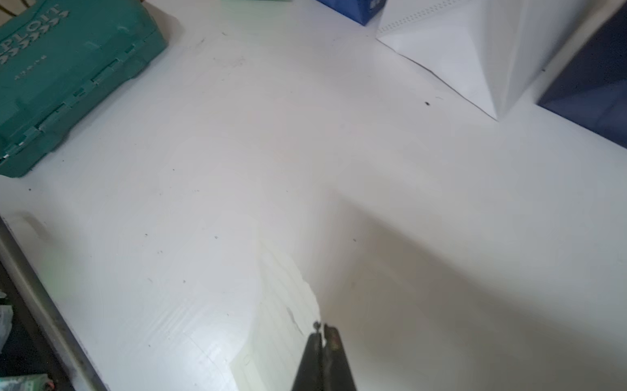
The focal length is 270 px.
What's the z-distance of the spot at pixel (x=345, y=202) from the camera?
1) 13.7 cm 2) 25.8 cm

2

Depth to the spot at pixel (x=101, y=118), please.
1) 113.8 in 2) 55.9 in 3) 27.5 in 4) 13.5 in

4

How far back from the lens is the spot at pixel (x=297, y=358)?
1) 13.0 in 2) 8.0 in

2

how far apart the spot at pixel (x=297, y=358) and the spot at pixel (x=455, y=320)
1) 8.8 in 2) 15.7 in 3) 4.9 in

3

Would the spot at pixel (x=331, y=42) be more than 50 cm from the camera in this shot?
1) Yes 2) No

2

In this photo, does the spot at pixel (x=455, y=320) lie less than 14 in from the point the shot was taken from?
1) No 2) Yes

2

